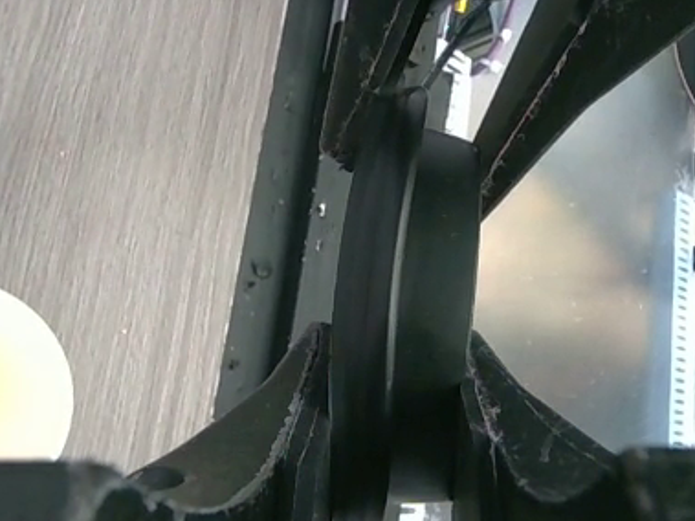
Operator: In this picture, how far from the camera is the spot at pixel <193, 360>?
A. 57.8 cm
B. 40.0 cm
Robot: B
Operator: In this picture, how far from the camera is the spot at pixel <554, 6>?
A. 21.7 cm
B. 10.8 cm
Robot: B
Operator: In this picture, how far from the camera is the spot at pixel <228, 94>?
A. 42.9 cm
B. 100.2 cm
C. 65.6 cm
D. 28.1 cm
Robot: A
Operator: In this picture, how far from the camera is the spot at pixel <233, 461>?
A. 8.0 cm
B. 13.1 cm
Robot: A
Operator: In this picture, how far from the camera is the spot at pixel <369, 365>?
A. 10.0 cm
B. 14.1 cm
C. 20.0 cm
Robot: A
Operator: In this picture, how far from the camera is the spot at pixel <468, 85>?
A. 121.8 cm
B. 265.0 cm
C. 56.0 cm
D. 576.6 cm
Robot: C
